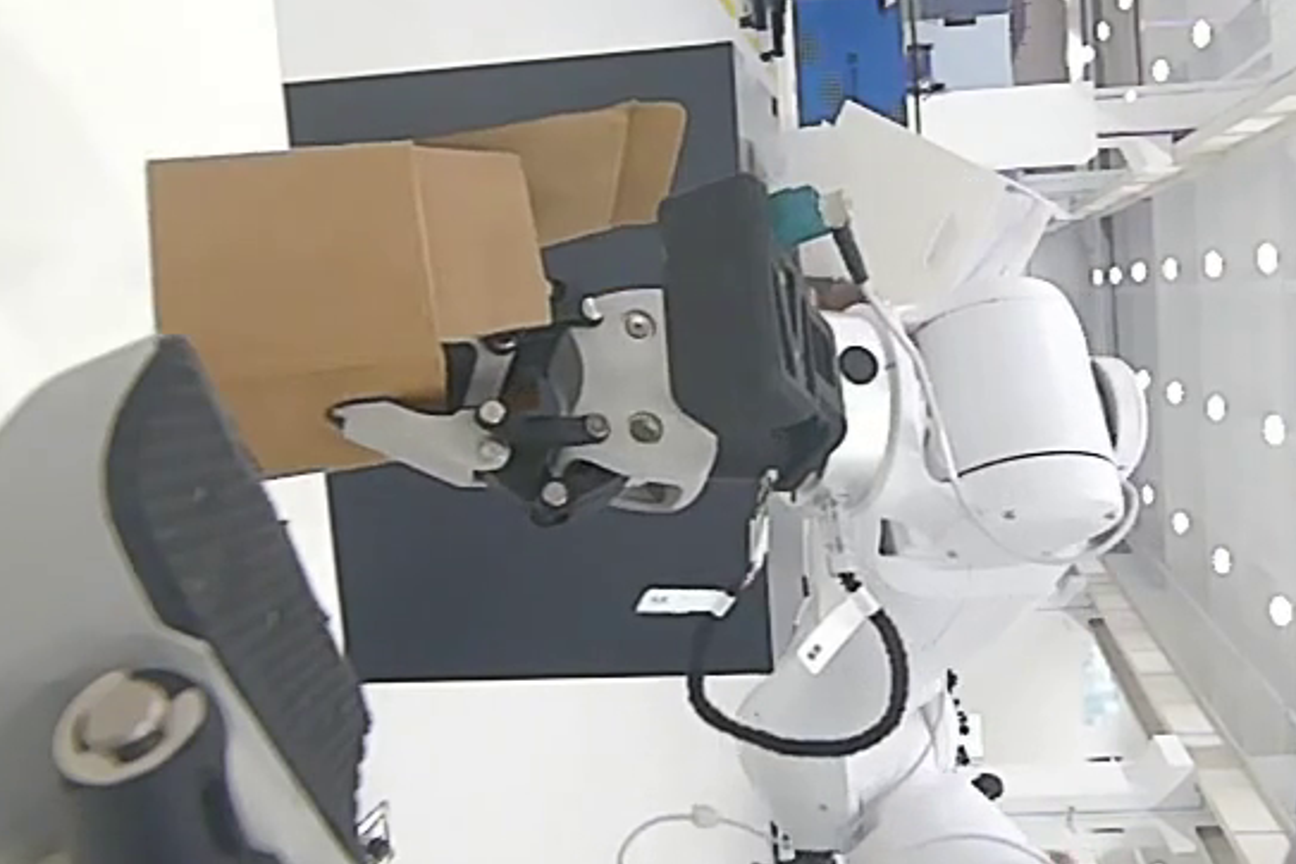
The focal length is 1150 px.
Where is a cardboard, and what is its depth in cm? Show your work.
Position in the image: (325, 270)
Edge pixels: (410, 142), (442, 402)
Size in the image = sqrt((442 - 410)^2 + (402 - 142)^2) = 262 px
Physical size: about 8.7 cm
Depth = focal length * physical size / size in the image = 1150 * 8.7 / 262 = 38.2 cm
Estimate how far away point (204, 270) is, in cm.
33.5
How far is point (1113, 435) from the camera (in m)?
0.478
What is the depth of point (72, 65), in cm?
57.1
